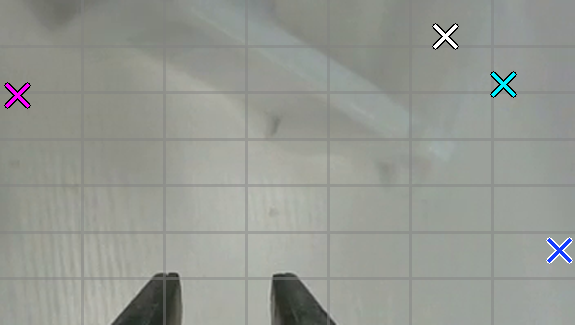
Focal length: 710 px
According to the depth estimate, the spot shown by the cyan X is 13.9 inches from the camera.
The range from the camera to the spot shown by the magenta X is 8.9 inches.
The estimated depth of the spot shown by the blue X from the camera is 15.0 inches.
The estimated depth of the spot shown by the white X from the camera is 13.0 inches.
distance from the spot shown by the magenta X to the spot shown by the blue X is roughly 11.3 inches
